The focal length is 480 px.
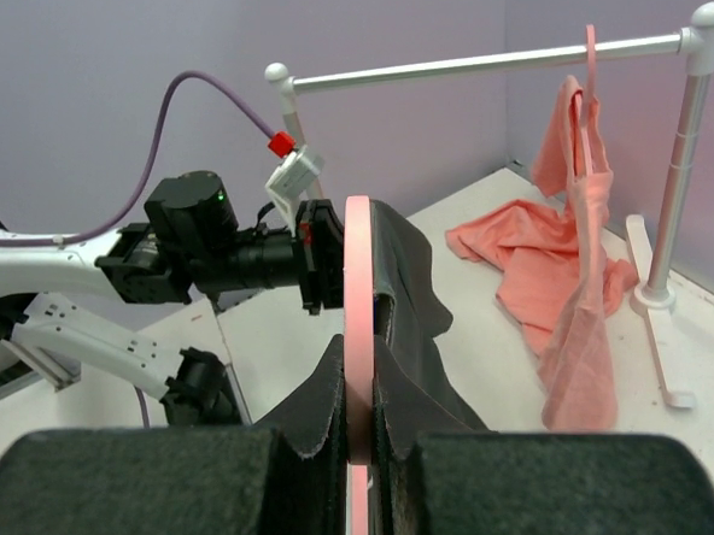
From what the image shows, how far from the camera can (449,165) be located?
41.10 inches

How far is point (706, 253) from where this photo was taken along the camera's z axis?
0.71 metres

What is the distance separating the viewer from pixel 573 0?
738 mm

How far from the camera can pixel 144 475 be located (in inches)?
1.25

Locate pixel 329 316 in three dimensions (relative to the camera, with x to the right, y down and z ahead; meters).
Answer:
(-0.049, 0.088, 0.859)

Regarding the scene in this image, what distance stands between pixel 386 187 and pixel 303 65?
311 millimetres

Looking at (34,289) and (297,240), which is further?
(34,289)

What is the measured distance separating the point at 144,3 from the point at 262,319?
53.3 cm

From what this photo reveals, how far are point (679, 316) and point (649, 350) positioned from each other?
80 mm

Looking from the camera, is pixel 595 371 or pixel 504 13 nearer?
pixel 595 371

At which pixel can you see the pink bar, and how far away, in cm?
[357, 290], 11.5 cm

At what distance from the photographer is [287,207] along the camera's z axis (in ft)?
1.39

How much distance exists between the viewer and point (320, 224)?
0.43 m

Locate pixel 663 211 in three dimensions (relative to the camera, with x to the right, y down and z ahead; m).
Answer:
(0.392, -0.072, 0.593)

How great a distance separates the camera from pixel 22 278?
49.7 cm

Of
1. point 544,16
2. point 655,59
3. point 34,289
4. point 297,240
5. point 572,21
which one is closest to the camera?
point 297,240

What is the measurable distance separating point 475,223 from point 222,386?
53.8 cm

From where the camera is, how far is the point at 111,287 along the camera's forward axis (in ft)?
1.54
